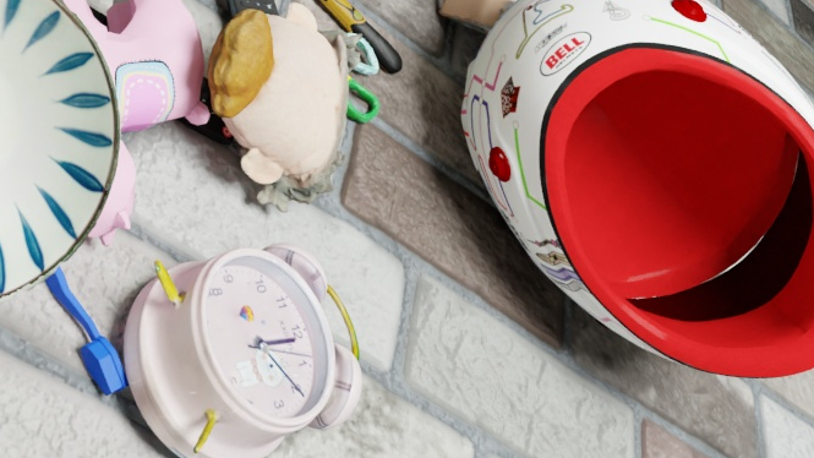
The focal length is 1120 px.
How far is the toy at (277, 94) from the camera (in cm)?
71.0
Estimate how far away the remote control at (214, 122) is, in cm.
73.1
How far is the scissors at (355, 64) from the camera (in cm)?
82.9
